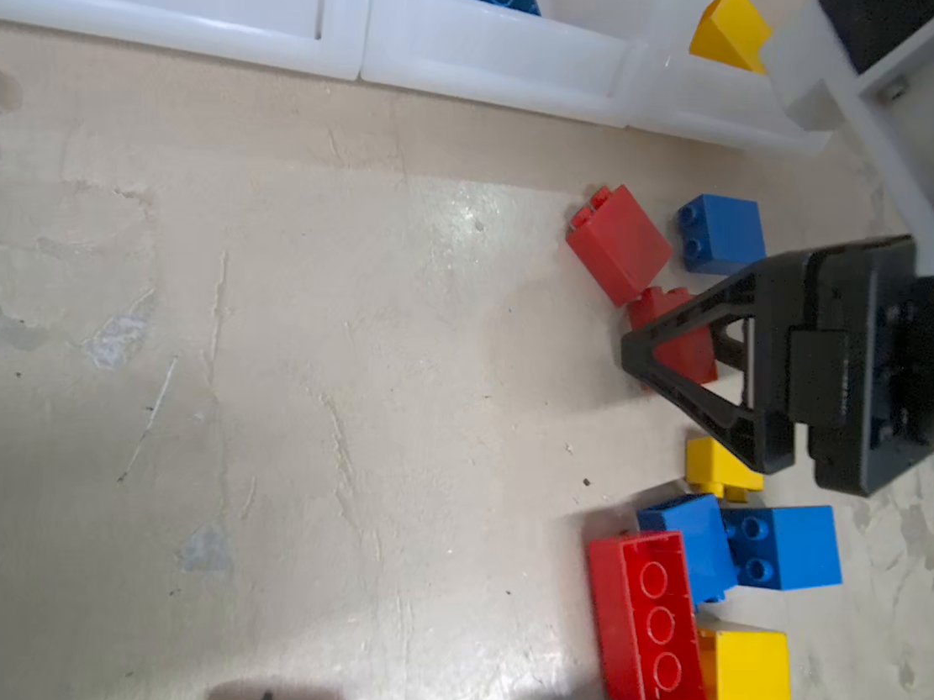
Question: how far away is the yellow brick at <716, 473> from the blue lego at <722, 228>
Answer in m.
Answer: 0.113 m

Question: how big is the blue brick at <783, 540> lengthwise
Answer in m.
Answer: 0.045 m

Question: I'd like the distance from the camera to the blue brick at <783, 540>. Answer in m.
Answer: 0.237 m

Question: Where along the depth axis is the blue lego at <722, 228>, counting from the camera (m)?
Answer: 0.276 m

